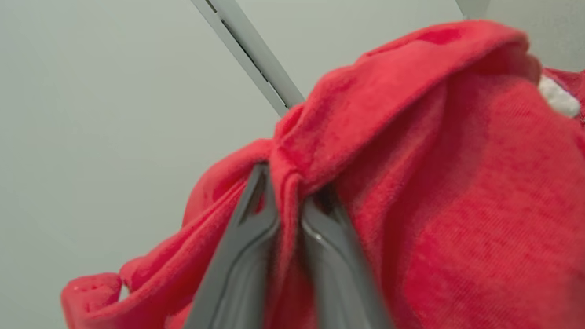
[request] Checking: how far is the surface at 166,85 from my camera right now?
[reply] roughly 56.4 centimeters
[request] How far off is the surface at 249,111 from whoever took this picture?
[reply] roughly 67.1 centimeters
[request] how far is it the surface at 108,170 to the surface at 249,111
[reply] roughly 26.6 centimeters
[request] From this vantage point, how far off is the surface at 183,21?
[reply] roughly 59.9 centimeters
